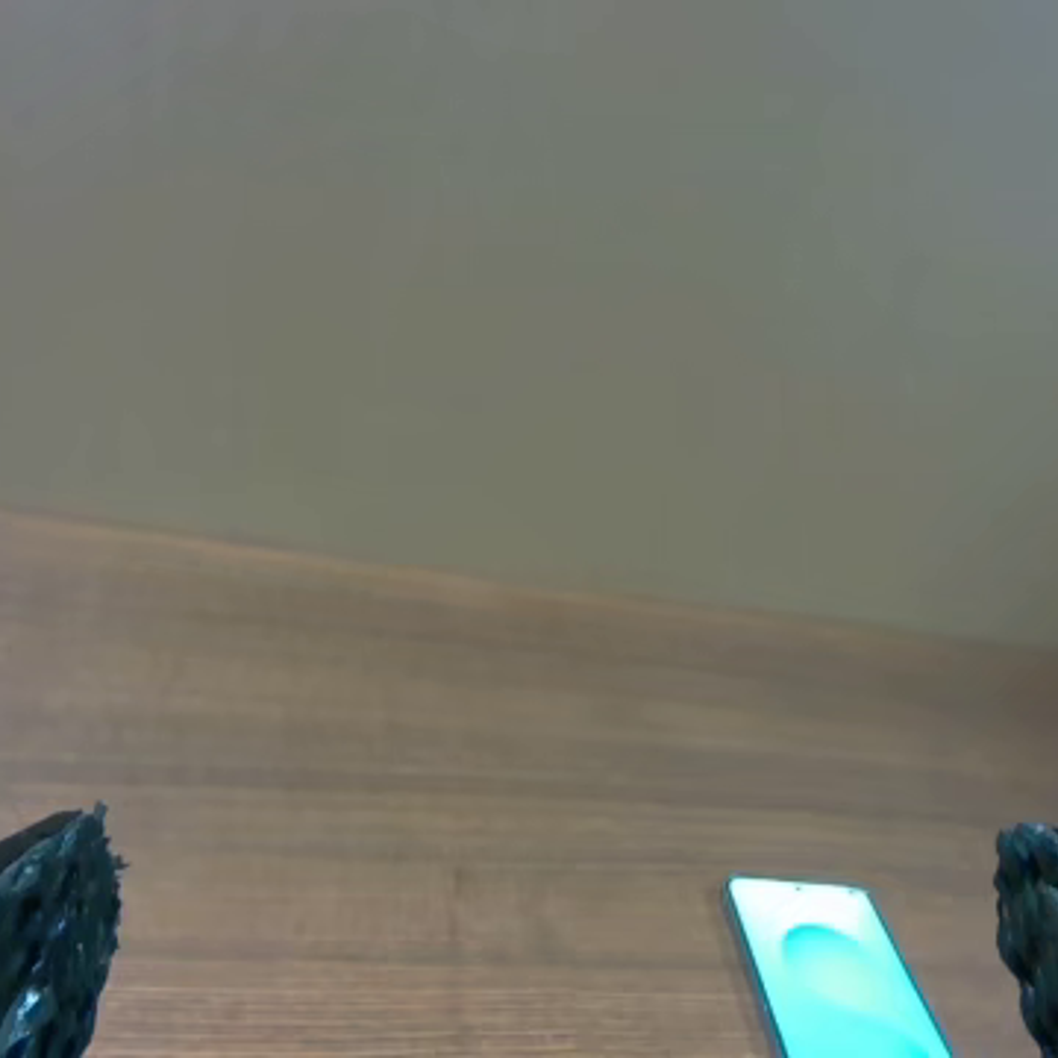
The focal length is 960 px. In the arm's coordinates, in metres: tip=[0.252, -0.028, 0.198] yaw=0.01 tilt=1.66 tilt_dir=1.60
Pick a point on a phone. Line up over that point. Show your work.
Phone: pixel (841, 997)
Where the gripper would land: below the picture
Error right in the picture ≈ 0.157 m
Error up in the picture ≈ 0.204 m
Picture right, in the arm's axes = (cos(yaw), sin(yaw)) = (cos(0.01), sin(0.01)) = (1.000, 0.010)
Picture up, in the arm's axes = (-sin(yaw), cos(yaw)) = (-0.010, 1.000)
Move = error right × picture right + error up × picture up = 0.157 × (1.000, 0.010) + 0.204 × (-0.010, 1.000) = (0.155, 0.206) m
New position = tip + move = (0.252, -0.028) + (0.155, 0.206) = (0.407, 0.178) m
Length of the move = √(0.155² + 0.206²) = 0.258 m
Lined up before moving (within 0.02 m)? 0.258 ≥ 0.02, so no
